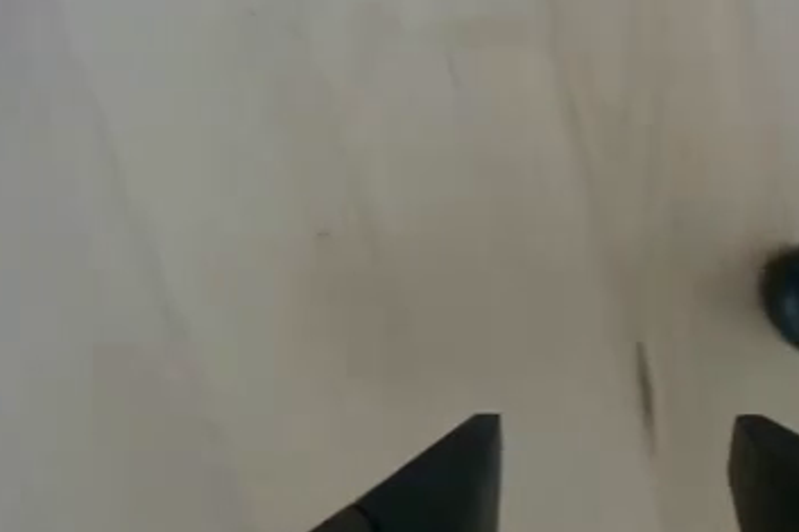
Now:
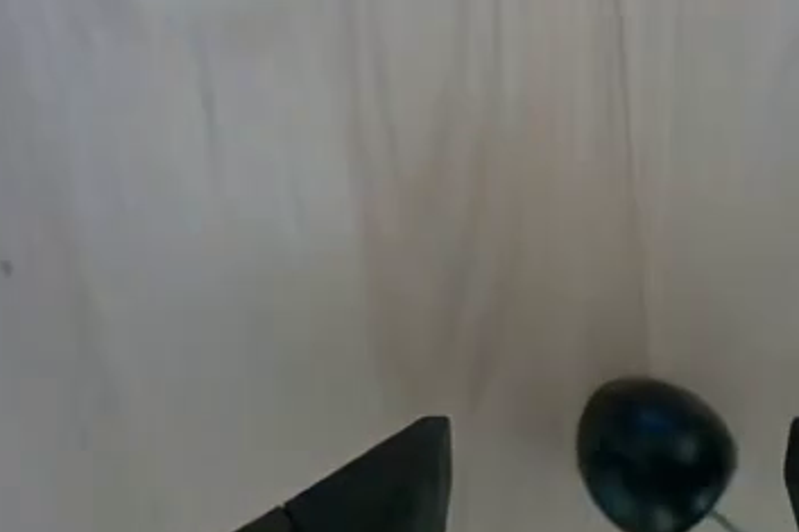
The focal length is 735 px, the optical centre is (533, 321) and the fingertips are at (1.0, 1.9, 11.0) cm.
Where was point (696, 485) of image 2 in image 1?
out of view
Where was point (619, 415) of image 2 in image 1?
[788, 270]
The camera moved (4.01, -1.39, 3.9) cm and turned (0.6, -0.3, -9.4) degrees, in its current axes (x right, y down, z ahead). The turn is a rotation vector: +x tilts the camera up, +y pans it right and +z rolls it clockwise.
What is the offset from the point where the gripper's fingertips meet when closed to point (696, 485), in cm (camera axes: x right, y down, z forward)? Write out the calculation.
Same point in image 1: out of view, so can't triangulate
Depth by eye ≈ 10.9 cm
Right of the camera = (x − centre x) × depth / focal length = (696 − 533) × 10.9 / 735 = 2.4 cm
Down from the camera = (y − centre y) × depth / focal length = (485 − 321) × 10.9 / 735 = 2.4 cm
Offset = (right, down, depth) − fingertips = (2.4, 2.4, 10.9) − (1.0, 1.9, 11.0) = (1.4, 0.5, -0.1) cm
Would the fingertips close on that exact spot? yes
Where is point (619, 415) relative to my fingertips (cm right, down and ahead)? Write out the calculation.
Same point in image 1: (788, 270)
Lens distortion: small
Without the rotation = (788, 270) rotated by (-0.6, 0.3, 9.4) degrees = (796, 320)
Disparity in x = 796 − 619 = 177 px
Pixels from centre = 796 − 533 = 263 px
Depth = (focal length × move right − pixels from centre × move ahead) / disparity = (735 × 4.01 − 263 × 3.9) / 177 = (2947.35 − 1025.7) / 177 = 1921.65 / 177 = 10.9 cm
Right of the camera = (x − centre x) × depth / focal length = (619 − 533) × 10.9 / 735 = 1.3 cm
Down from the camera = (y − centre y) × depth / focal length = (415 − 321) × 10.9 / 735 = 1.4 cm
Offset = (right, down, depth) − fingertips = (1.3, 1.4, 10.9) − (1.0, 1.9, 11.0) = (0.3, -0.5, -0.1) cm
Would the fingertips close on that exact spot? yes
